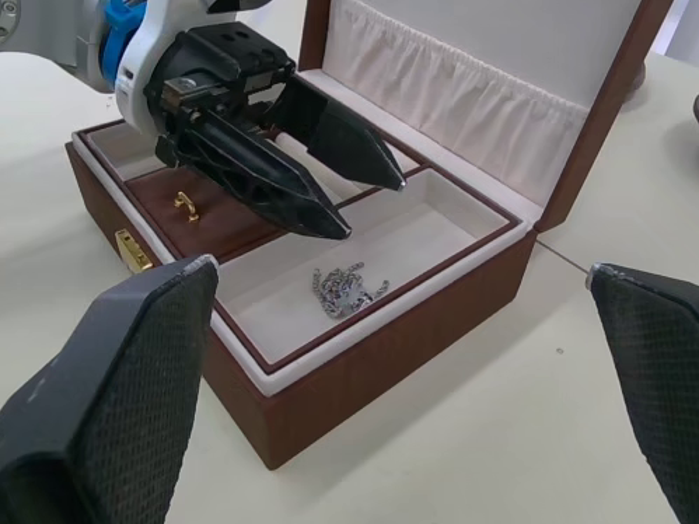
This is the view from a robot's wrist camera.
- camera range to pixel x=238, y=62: 220 millimeters
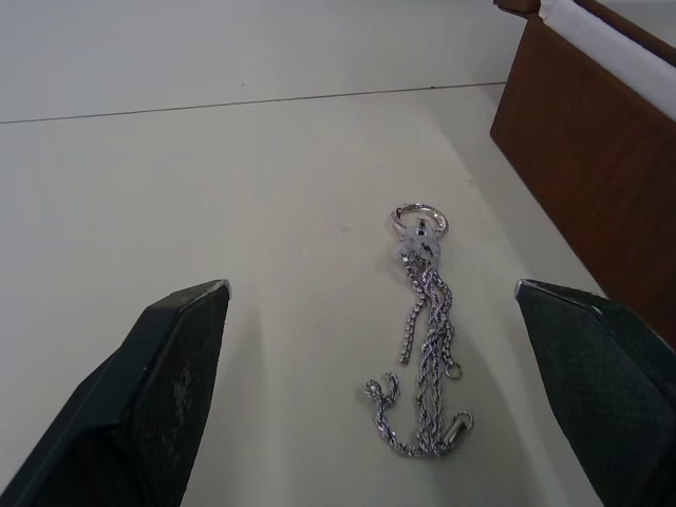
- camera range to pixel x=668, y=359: 61 millimeters
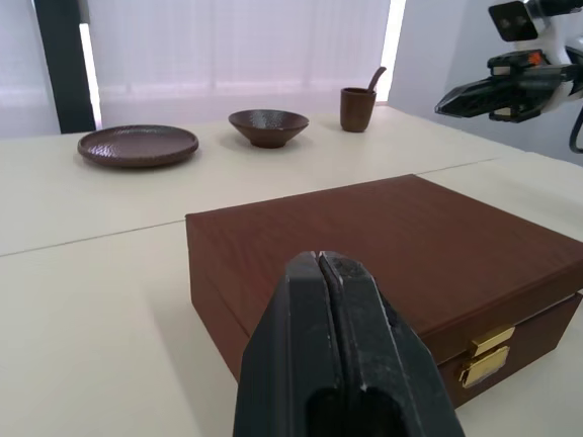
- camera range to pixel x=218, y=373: 252 millimeters
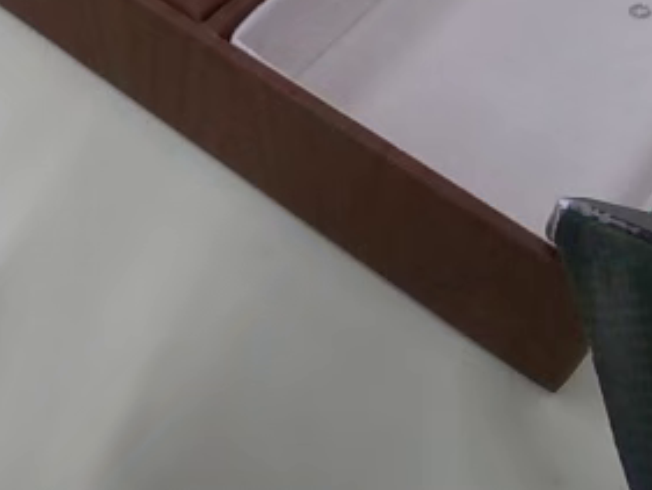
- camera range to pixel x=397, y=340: 138 millimeters
